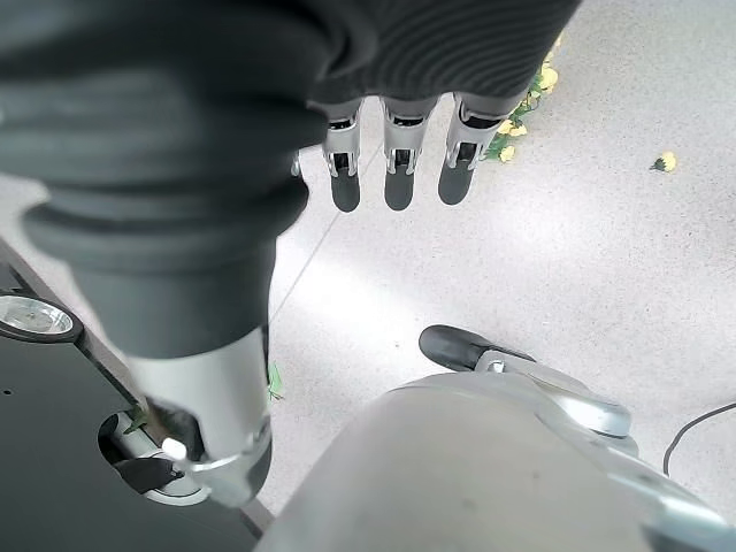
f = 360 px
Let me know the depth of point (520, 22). 0.071 m
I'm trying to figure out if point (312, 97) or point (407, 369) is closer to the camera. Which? point (312, 97)
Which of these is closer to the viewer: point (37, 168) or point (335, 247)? point (37, 168)
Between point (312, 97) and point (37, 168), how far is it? 0.067 m
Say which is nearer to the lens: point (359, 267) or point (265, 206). point (265, 206)
